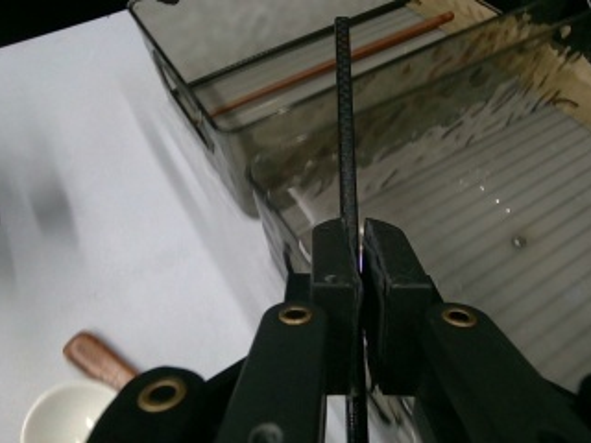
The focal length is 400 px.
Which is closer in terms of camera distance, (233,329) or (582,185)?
(233,329)

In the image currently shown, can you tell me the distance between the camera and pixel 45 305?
23.6cm

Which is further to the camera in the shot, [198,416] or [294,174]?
[294,174]

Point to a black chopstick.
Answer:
[344, 119]

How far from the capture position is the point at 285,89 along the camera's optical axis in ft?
1.062

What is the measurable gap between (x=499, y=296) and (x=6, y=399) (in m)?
0.262

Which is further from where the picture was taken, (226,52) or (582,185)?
(226,52)

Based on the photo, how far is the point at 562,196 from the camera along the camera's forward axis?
0.804 ft

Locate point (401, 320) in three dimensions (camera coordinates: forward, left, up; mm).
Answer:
(73, -20, -18)

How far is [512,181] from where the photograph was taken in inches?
10.03

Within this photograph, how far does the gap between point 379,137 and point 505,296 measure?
111 mm

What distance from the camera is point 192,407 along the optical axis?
5.4 cm

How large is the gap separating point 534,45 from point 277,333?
24.6 centimetres

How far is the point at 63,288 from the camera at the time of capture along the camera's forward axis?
0.792ft

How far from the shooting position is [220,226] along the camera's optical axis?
25.6 cm

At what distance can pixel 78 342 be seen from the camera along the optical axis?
0.214 meters

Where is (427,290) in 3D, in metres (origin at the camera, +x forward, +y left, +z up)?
(0.071, -0.024, -0.012)

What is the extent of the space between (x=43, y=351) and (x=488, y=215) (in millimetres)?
266
